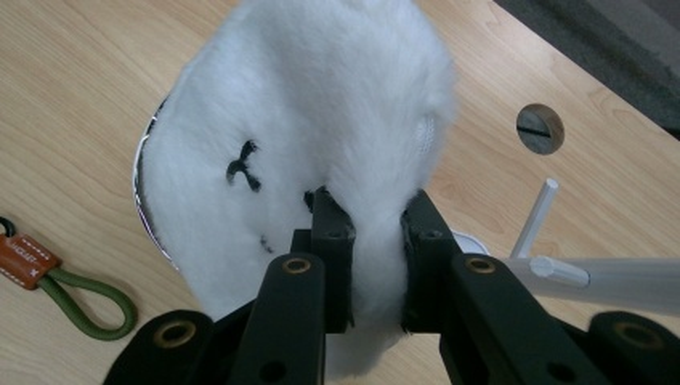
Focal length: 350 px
**the surface at (x=93, y=39) further from lens than the brown leather tag at (x=23, y=262)**
Yep.

**What distance separates the surface at (x=156, y=58) from the camera, in centimetres?**
The camera is 27.0 centimeters from the surface at (x=156, y=58).

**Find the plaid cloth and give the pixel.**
The camera can't see the plaid cloth from here.

**How long would a straight line from the surface at (x=204, y=202) to the surface at (x=193, y=116) be, in centimetres?**
They're about 3.2 centimeters apart.

